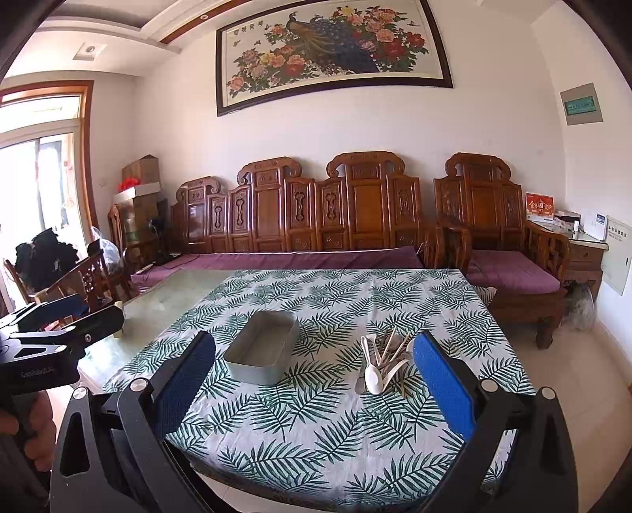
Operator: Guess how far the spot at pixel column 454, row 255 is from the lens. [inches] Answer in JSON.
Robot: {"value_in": 41.4}
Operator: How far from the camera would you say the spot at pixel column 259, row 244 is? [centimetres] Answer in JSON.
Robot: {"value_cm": 177.0}
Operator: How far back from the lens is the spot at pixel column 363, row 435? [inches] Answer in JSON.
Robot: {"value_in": 12.5}
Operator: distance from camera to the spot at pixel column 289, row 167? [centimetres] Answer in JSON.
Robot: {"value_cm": 162.2}
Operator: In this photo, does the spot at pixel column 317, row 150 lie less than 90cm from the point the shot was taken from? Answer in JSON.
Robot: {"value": false}
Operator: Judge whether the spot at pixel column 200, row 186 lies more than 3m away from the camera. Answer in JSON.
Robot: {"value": false}
